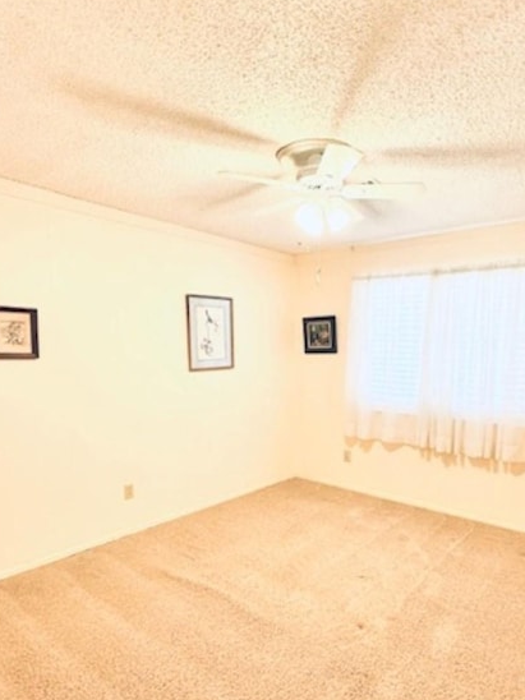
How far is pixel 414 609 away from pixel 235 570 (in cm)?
108

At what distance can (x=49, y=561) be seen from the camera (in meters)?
2.88

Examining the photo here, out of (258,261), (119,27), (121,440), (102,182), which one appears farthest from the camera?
(258,261)

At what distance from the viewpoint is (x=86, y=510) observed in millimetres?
3094

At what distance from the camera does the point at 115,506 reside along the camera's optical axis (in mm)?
3235

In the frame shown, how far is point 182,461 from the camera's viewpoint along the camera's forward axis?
143 inches

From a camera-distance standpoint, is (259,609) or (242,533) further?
(242,533)

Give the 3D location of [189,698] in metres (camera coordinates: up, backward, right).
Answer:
(-1.37, -1.64, -0.28)

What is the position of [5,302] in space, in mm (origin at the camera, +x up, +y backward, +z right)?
(247, -2828, -1453)

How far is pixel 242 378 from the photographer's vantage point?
4.11m

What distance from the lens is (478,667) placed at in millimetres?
1659

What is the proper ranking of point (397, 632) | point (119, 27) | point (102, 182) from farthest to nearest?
1. point (102, 182)
2. point (397, 632)
3. point (119, 27)

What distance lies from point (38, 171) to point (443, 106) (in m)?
2.13

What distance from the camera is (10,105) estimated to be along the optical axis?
6.51 feet

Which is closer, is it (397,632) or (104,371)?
(397,632)

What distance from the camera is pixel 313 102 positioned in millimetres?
1753

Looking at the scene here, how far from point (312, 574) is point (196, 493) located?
4.85 ft

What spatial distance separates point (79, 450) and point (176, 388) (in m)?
0.85

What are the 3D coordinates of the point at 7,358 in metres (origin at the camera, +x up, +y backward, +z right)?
(-0.08, -2.81, -1.46)

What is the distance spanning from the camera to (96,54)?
1591 mm

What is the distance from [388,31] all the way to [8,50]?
1.18 metres

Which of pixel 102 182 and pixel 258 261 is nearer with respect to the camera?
pixel 102 182

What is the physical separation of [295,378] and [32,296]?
2469 mm
